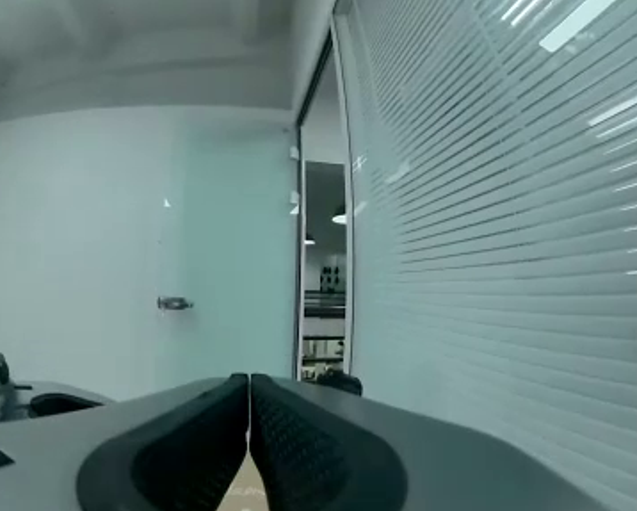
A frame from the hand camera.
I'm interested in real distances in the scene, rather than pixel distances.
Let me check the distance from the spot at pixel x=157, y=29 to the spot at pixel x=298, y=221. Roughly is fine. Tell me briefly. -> 2.5 meters
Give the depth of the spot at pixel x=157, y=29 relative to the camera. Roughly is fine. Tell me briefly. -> 1.8 meters or so.
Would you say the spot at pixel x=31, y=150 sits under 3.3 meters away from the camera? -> yes
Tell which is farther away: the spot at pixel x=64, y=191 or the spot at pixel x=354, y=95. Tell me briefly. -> The farther one is the spot at pixel x=64, y=191.
